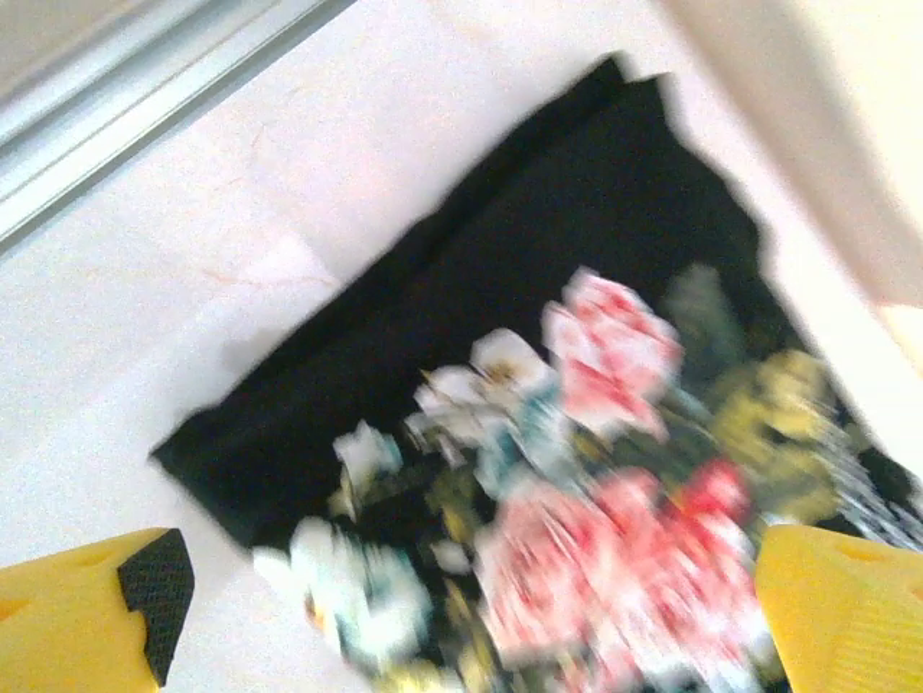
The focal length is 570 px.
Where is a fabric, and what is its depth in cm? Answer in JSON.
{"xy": [511, 468], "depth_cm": 18.7}
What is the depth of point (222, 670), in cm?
19.9
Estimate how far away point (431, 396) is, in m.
0.193
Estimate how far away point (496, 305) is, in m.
0.198
